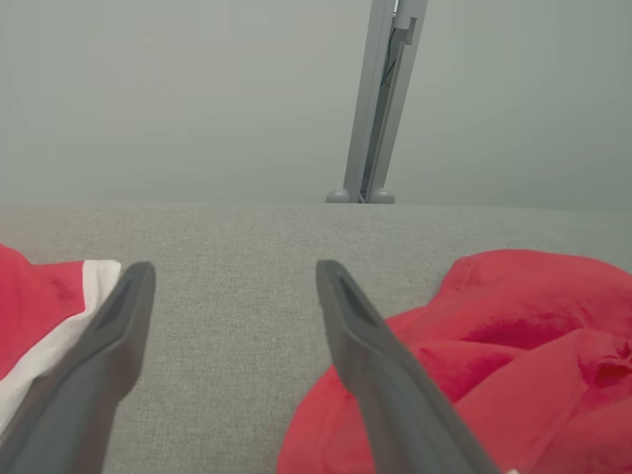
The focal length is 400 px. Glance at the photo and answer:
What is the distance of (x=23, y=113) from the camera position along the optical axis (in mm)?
581

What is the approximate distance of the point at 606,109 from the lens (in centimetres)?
68.2

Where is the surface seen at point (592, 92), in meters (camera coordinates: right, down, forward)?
(0.406, -0.214, 0.668)

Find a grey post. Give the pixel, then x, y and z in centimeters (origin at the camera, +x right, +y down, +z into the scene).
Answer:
(386, 70), at (10.1, -24.4, 62.4)

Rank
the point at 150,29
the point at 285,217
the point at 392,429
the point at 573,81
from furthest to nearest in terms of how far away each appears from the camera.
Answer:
1. the point at 573,81
2. the point at 150,29
3. the point at 285,217
4. the point at 392,429

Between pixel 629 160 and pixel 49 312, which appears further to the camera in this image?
pixel 629 160

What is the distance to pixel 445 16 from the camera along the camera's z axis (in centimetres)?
59.0

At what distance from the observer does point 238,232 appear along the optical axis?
1.133 ft

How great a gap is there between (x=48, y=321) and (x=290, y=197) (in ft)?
1.793

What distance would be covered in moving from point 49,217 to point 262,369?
0.281 meters

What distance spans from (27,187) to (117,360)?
0.760 meters

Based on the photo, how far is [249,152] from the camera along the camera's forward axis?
0.659 m

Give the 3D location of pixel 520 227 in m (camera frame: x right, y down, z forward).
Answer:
(0.181, -0.008, 0.398)

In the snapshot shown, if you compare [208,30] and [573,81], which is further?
[573,81]

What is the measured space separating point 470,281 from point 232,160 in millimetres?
479

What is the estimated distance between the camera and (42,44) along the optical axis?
531 mm

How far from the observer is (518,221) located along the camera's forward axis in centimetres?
41.2

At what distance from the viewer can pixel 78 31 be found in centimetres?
52.9
